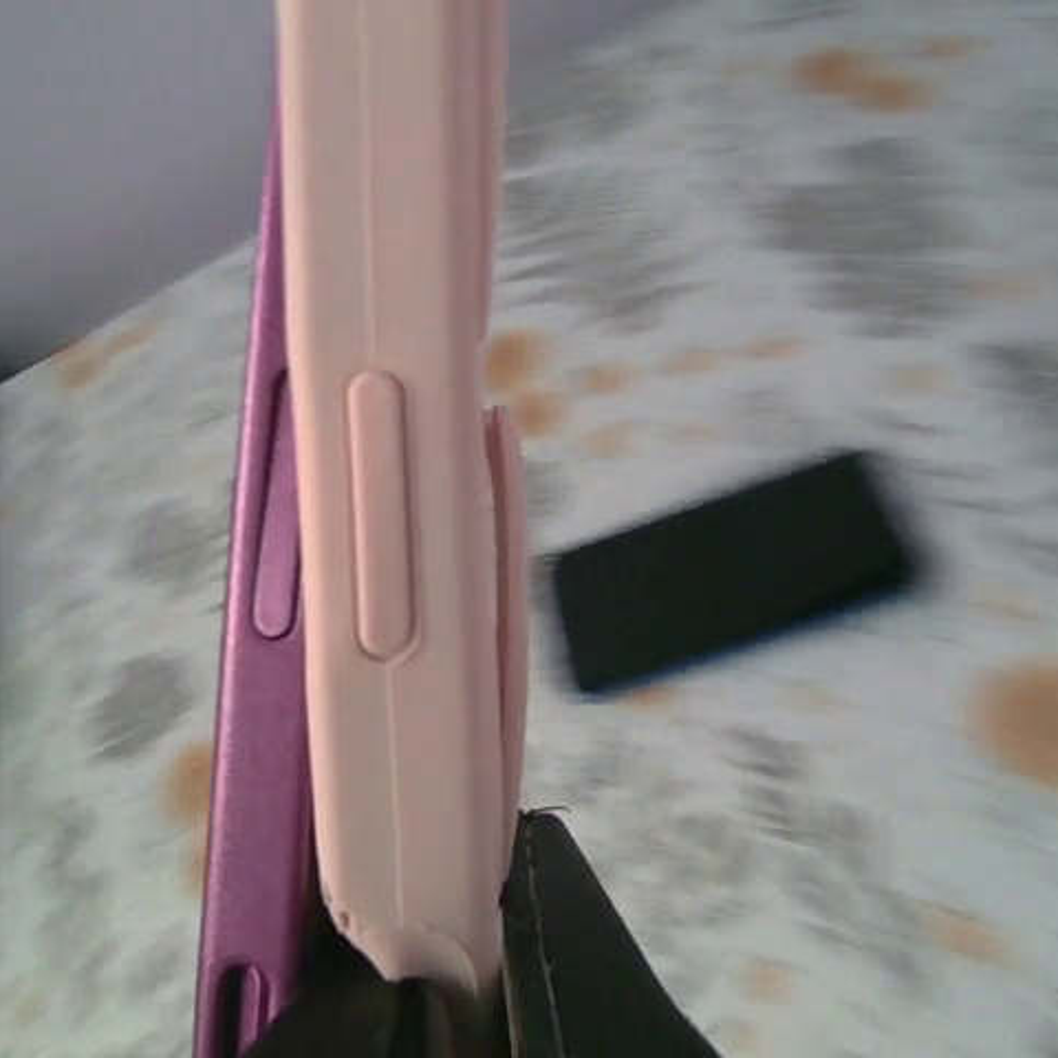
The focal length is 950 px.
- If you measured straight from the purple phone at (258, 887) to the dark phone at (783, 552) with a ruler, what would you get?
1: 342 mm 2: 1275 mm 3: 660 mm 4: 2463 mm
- 1: 342 mm
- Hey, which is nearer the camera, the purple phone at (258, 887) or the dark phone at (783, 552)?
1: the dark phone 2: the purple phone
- 2: the purple phone
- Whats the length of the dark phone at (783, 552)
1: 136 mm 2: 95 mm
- 1: 136 mm
